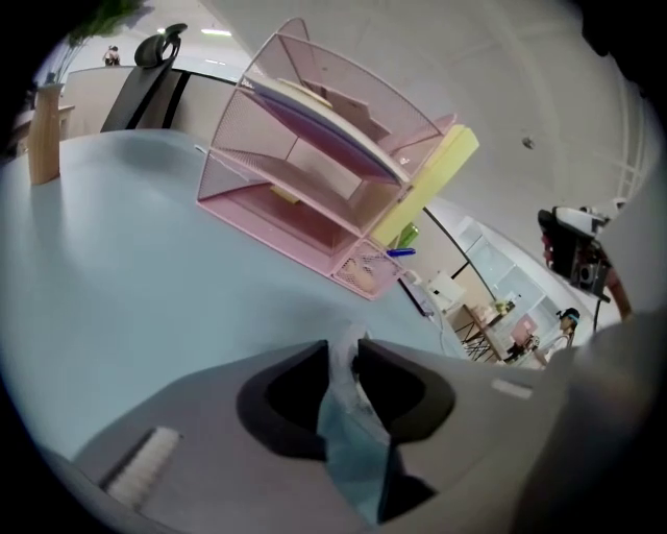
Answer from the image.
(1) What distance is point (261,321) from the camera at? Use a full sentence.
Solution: Along the camera's viewing axis, point (261,321) is 12.5 centimetres out.
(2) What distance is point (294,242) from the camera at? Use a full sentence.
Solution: Along the camera's viewing axis, point (294,242) is 25.3 centimetres out.
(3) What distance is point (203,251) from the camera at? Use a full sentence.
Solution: Along the camera's viewing axis, point (203,251) is 13.6 centimetres out.
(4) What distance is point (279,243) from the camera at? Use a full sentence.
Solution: Along the camera's viewing axis, point (279,243) is 22.4 centimetres out.
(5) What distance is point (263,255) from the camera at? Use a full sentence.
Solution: Along the camera's viewing axis, point (263,255) is 18.9 centimetres out.
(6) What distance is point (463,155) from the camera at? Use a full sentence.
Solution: Along the camera's viewing axis, point (463,155) is 18.1 centimetres out.
